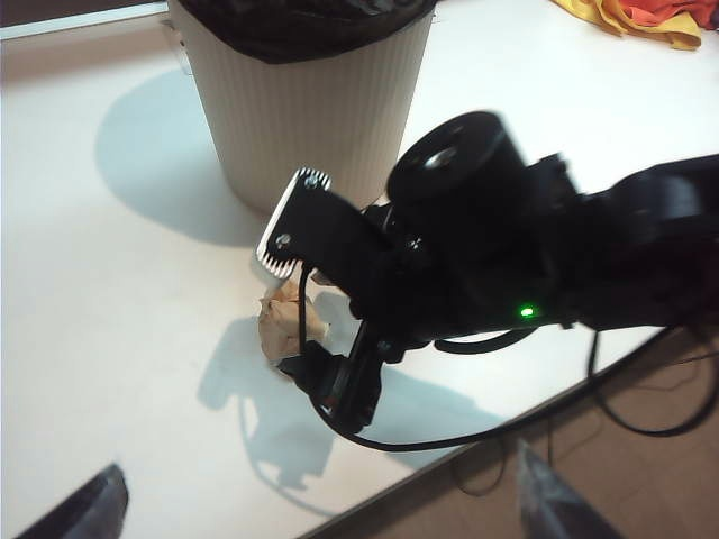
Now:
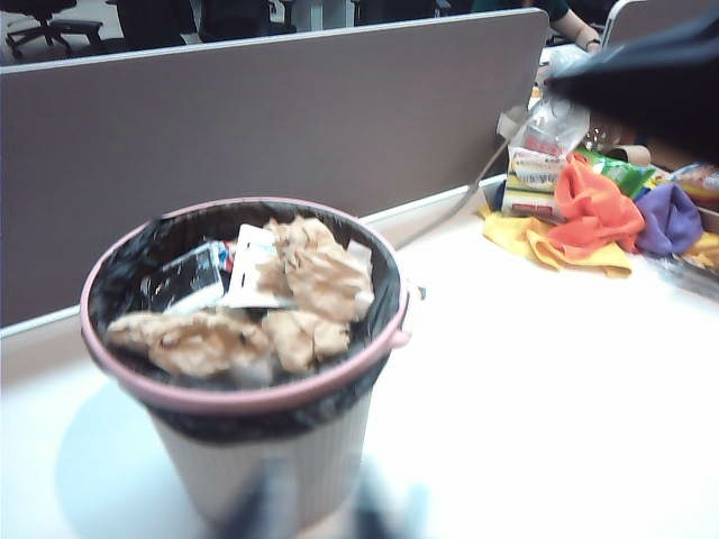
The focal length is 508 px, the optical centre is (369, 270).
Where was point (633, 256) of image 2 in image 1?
[705, 32]
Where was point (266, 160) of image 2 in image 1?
out of view
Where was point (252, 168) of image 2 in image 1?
out of view
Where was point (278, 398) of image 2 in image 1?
out of view
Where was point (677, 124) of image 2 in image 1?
moved
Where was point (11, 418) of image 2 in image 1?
[53, 103]
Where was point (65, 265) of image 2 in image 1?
out of view
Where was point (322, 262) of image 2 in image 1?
out of view
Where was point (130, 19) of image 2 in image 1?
out of view
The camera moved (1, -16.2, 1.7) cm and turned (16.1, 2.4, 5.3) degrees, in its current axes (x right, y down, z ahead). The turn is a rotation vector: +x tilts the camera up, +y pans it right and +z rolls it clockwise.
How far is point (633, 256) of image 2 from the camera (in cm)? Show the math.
Same point in image 1: (705, 32)
Lens distortion: small
Without the rotation = (705, 32) rotated by (-16.1, -2.4, -5.3) degrees = (633, 168)
Disparity in y = 168 − 256 = -88 px
Pixels from centre = 168 − 270 = -102 px
Depth = (focal length × move down − pixels from centre × move ahead) / disparity = (508 × (-16.2) − (-102) × 1.7) / (-88) = (-8229.6 − (-173.4)) / (-88) = -8056.2 / (-88) = 91.5 cm
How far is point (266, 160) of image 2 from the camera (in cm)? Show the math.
Same point in image 1: out of view, so can't triangulate
Depth by eye ≈ 75.3 cm
